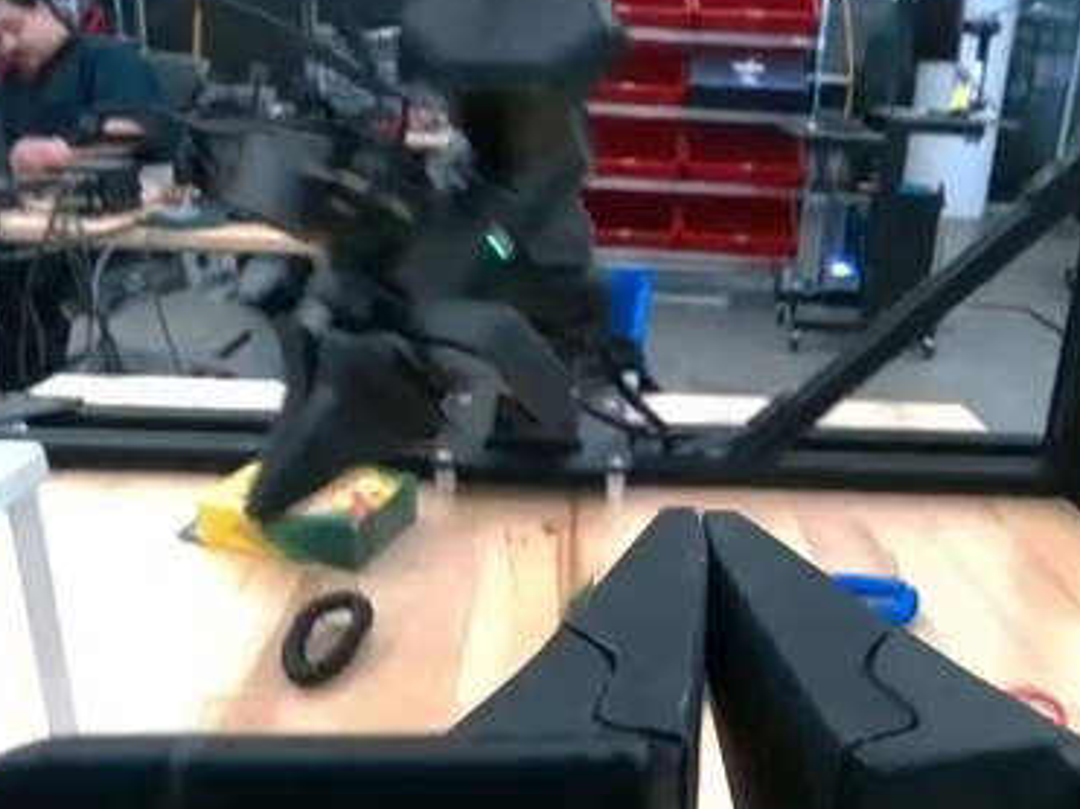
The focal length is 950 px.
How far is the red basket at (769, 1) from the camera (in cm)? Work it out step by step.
Actual size: about 46.4 cm
Edges: (694, 1), (816, 1)
Size in the image = 816 - 694 = 122 px
Distance from the camera = focal length * actual size / size in the image = 950 * 46.4 / 122 = 361.3 cm
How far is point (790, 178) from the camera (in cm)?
370.6
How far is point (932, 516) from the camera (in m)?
0.594
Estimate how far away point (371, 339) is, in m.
0.350
